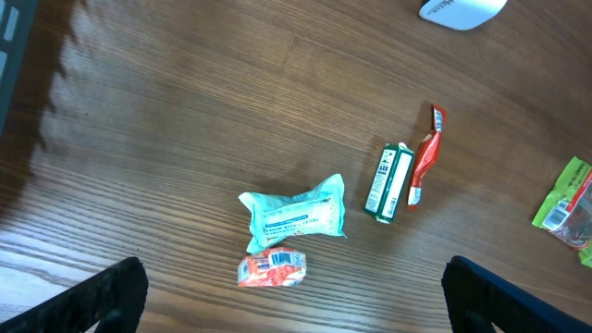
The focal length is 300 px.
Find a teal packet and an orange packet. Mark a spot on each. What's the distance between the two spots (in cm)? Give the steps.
Teal packet: pixel (309, 213), depth ≈ 33.6 cm
Orange packet: pixel (272, 268), depth ≈ 32.9 cm
Offset across the image ≈ 7.2 cm
Depth offset = 33.6 - 32.9 = 0.7 cm
Total distance = sqrt(offset across the image^2 + depth offset^2) = sqrt(7.2^2 + 0.7^2) = 7.2 cm
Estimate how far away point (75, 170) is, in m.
0.307
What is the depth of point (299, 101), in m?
0.364
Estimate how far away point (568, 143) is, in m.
0.501
